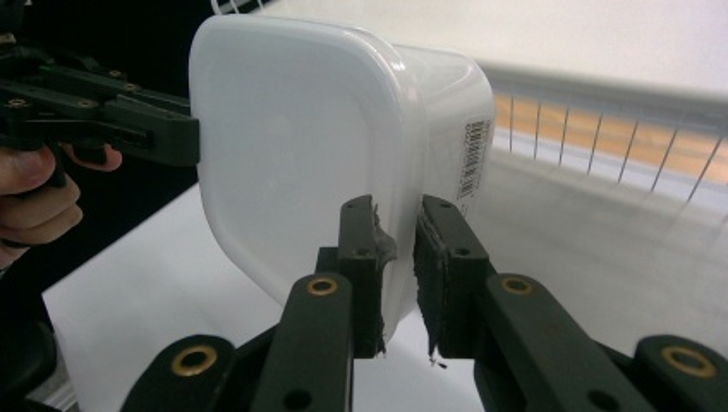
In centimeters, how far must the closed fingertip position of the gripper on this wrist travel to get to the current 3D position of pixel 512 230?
24.4

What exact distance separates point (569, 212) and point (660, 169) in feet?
0.31

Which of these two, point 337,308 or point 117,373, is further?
point 117,373

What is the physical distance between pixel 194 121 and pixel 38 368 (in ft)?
1.11

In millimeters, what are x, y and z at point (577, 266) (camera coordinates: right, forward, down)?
(165, 286, 47)

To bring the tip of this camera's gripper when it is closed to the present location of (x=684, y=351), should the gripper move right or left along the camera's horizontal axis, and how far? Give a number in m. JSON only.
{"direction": "right", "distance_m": 0.039}

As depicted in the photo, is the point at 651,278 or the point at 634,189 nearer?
the point at 651,278

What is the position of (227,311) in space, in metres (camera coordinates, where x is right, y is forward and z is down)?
(-0.133, 0.364, 0.104)

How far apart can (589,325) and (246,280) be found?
1.002ft

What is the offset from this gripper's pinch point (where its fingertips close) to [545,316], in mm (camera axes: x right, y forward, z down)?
(22, -50, 12)

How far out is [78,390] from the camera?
1.124 feet

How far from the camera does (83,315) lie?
1.337 ft

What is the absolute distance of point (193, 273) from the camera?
0.41 metres

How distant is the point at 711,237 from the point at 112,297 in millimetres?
563

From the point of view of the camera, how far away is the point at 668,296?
10.04 inches

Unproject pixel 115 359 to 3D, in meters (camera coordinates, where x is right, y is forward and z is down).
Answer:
(-0.238, 0.356, 0.148)

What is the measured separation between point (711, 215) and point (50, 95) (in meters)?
0.44

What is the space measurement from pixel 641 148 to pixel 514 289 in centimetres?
36.9

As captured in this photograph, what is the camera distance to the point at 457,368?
27.5 cm

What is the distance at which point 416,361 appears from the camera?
0.29 m

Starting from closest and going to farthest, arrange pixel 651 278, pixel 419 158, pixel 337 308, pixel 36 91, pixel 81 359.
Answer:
1. pixel 337 308
2. pixel 419 158
3. pixel 36 91
4. pixel 651 278
5. pixel 81 359

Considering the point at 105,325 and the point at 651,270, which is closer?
the point at 651,270

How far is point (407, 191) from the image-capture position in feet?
0.36

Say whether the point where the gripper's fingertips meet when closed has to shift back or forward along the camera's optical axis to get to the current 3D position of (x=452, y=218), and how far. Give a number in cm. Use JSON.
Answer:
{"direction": "back", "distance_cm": 1.9}

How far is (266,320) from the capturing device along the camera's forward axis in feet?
1.14

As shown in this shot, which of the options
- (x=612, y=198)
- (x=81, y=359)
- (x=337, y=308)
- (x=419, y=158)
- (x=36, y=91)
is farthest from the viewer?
(x=81, y=359)

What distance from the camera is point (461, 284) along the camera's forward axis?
77mm
